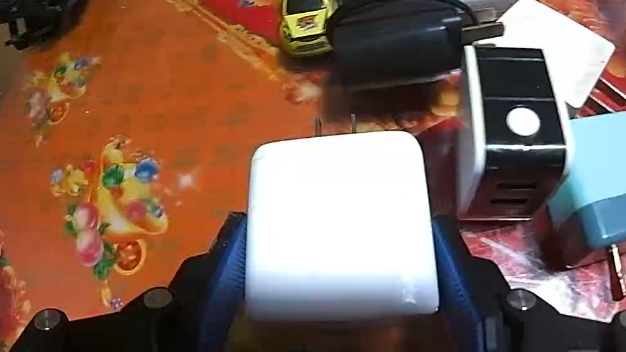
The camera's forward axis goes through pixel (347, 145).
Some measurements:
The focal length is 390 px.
in camera coordinates (x right, y down, z forward), what is the position of the blue plug? use cm.
(9.1, 2.4, 10.5)
